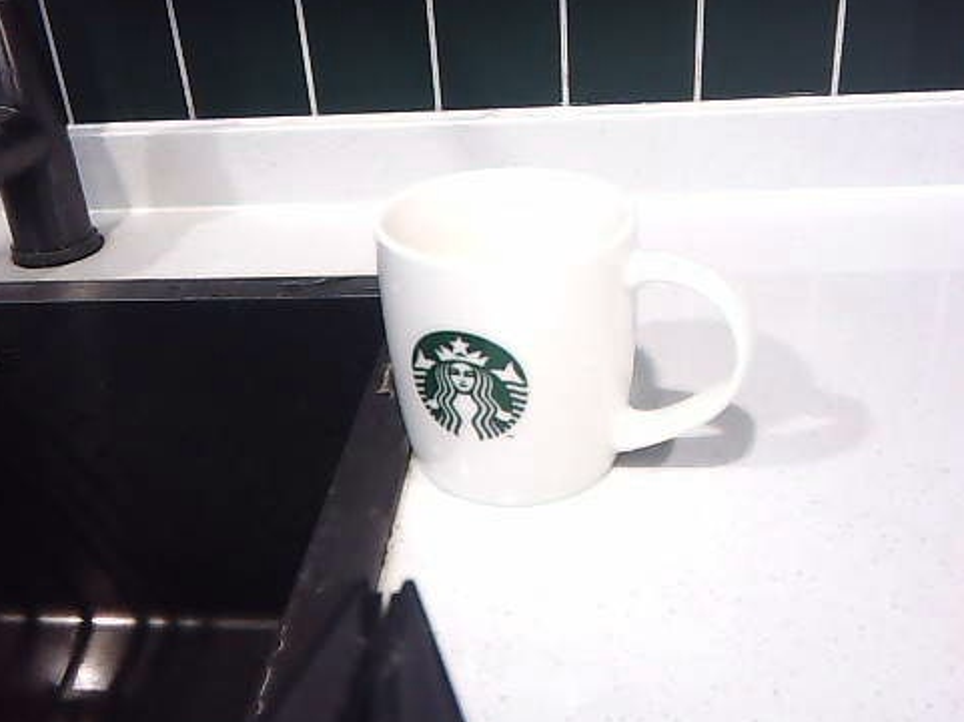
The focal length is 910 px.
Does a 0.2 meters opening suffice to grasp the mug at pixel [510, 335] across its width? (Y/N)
Y

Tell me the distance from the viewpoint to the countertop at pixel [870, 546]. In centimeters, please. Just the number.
27.7

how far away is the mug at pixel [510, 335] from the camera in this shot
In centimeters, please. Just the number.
27.1

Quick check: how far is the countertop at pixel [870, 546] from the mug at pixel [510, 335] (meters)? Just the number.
0.126

